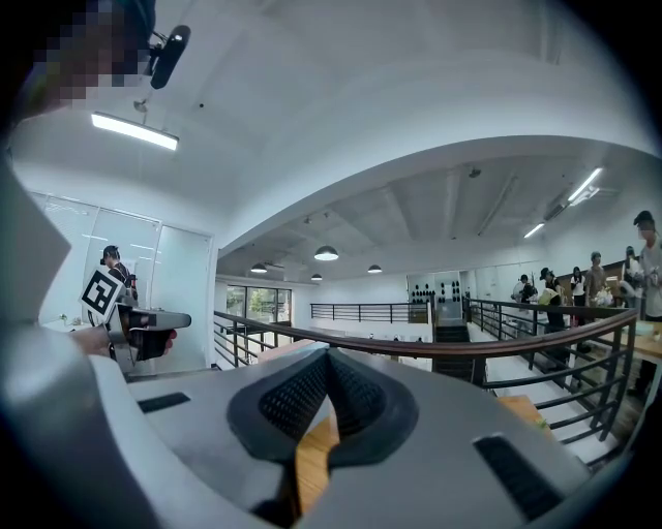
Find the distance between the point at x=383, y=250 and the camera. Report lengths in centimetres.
I'd say 650.6 cm.

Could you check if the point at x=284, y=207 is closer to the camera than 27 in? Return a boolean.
False

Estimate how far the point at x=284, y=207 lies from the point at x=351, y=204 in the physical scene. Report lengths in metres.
Just about 2.662 m.

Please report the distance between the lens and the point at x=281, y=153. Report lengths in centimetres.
It's 177.7 cm away.

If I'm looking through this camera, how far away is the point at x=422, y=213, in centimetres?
Roughly 391.8 cm.

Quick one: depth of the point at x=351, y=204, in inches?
145.8 in or so.

